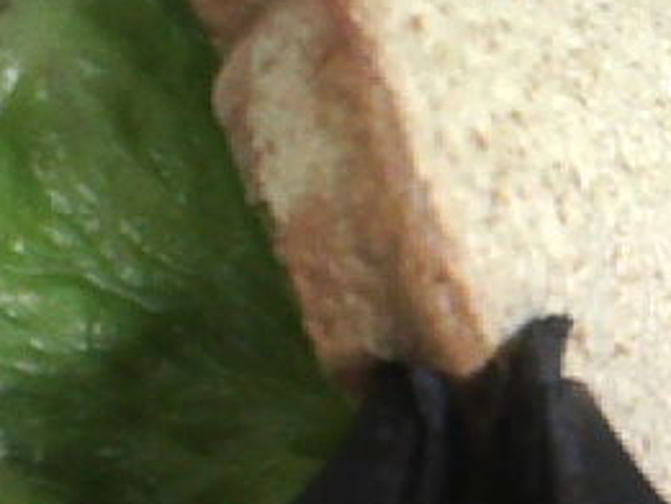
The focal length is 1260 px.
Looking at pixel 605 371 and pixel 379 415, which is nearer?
pixel 379 415

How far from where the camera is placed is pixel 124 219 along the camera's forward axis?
0.165 meters

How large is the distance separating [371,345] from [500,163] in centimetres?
2.4

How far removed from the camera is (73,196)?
164mm

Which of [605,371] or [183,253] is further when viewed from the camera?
[183,253]

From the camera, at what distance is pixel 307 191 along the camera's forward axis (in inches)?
4.76

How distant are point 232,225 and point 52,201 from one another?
2.2cm

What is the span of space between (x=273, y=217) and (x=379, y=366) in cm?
1.8

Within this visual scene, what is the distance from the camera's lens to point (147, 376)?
0.165 metres

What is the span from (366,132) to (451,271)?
15 millimetres

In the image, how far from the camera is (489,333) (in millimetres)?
119

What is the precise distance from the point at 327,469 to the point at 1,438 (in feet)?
0.220

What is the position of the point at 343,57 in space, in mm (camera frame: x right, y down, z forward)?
(1, -18, 117)

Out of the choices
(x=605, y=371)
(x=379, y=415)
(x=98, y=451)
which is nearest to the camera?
(x=379, y=415)

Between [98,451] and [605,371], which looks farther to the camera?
[98,451]

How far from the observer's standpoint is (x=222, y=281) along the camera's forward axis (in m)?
0.168

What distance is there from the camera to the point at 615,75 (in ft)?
0.511

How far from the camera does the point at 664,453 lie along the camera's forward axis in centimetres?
14.8

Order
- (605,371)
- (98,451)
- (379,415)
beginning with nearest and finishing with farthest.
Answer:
(379,415)
(605,371)
(98,451)

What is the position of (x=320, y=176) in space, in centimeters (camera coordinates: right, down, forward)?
(-0.1, -0.7, 12.0)

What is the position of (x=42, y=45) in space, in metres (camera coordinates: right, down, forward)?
(-0.037, -0.026, 0.164)

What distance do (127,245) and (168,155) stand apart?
1.3cm

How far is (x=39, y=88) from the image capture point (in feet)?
0.537
